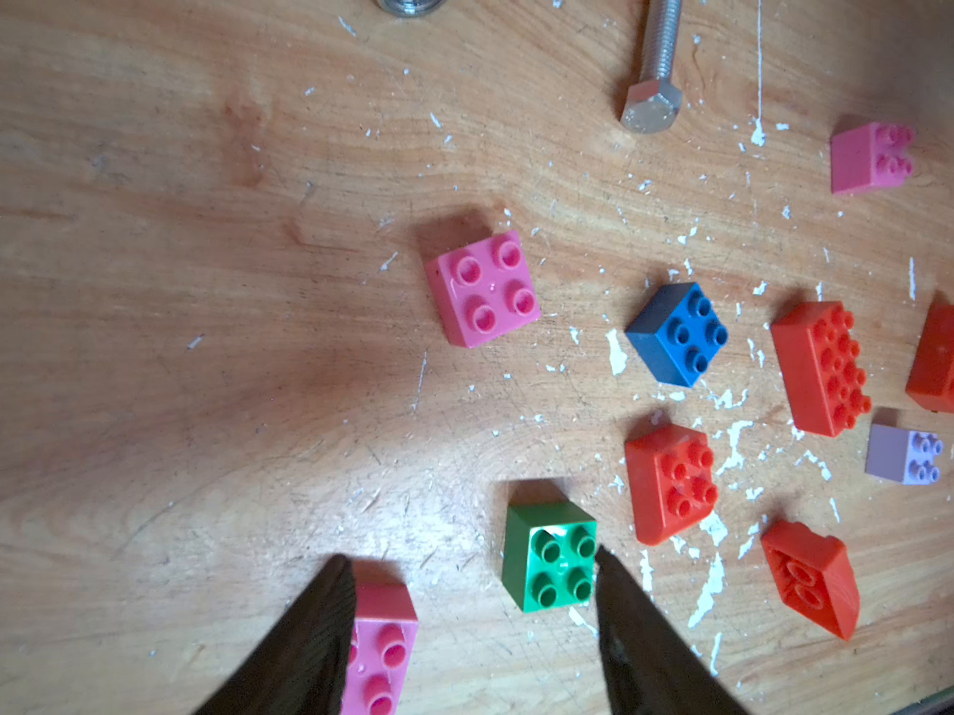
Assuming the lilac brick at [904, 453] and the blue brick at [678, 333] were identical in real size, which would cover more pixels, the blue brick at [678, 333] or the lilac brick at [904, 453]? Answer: The blue brick
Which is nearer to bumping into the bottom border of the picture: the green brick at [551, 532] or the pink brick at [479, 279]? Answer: The green brick
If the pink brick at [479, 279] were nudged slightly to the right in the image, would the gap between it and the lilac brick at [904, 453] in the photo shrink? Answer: Yes
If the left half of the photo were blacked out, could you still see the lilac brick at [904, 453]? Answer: Yes
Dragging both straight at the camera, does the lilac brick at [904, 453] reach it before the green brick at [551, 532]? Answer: No
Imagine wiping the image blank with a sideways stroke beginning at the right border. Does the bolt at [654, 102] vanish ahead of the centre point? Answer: Yes
